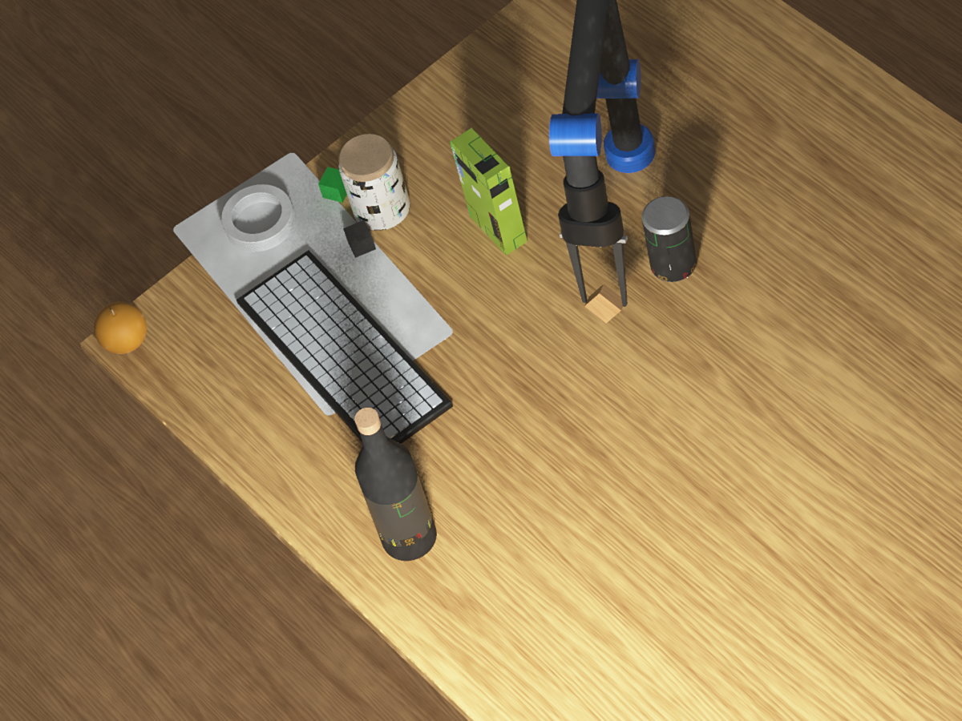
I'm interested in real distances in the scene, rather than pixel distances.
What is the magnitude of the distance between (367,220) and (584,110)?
1.720 ft

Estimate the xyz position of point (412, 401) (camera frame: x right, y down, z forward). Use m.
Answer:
(-0.095, 0.057, 3.640)

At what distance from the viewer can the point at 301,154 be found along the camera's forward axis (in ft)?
16.62

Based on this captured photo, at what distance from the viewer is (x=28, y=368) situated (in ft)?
16.02

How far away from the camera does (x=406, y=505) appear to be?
341.1 centimetres

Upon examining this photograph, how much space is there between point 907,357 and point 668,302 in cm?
34.6

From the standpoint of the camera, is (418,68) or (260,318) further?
(418,68)

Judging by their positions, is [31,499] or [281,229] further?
[31,499]

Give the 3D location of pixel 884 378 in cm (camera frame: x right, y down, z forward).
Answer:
(54.8, 2.4, 356.2)

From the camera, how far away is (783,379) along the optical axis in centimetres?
358.6

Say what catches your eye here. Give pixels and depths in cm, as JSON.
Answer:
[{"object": "jar", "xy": [373, 182], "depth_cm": 374.1}, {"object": "bottle", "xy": [393, 491], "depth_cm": 337.3}]

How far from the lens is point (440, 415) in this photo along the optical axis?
363.8cm

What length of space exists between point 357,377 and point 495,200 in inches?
12.36

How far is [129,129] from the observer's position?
517.1 centimetres

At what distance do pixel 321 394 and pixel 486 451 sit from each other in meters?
0.26

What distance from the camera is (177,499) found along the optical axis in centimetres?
467.0

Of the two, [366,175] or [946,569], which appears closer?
[946,569]

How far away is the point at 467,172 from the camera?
3694 millimetres
